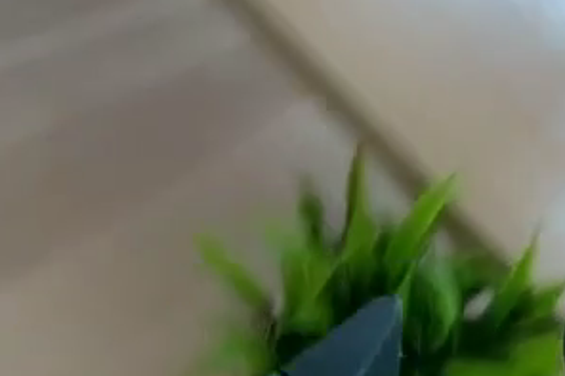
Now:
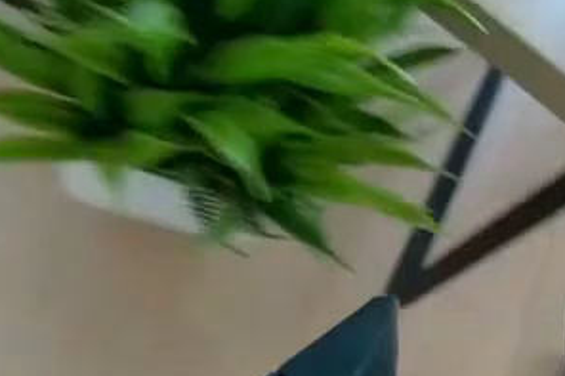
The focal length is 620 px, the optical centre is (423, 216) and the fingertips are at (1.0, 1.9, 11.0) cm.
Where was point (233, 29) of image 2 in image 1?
[439, 356]
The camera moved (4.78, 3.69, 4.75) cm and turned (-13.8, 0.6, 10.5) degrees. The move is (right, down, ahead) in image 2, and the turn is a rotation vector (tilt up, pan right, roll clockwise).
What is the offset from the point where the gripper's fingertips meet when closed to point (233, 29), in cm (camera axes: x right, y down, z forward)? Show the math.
Match in image 1: (439, 356)
Lens distortion: small
Without the rotation = (439, 356) rotated by (13.8, -0.6, -10.5) degrees = (443, 201)
Parallax in x = 443 - 233 = 210 px
Pixels from centre = 443 - 423 = 20 px
Depth = (focal length * move right - pixels from centre * move ahead) / parallax = (620 * 4.78 - 20 * 4.75) / 210 = (2963.6 - 95) / 210 = 2868.6 / 210 = 13.7 cm
Right of the camera = (x - centre x) * depth / focal length = (233 - 423) * 13.7 / 620 = -4.2 cm
Down from the camera = (y - centre y) * depth / focal length = (29 - 216) * 13.7 / 620 = -4.1 cm
Offset = (right, down, depth) - fingertips = (-4.2, -4.1, 13.7) - (1.0, 1.9, 11.0) = (-5.2, -6.0, 2.7) cm
Between the fingers? no
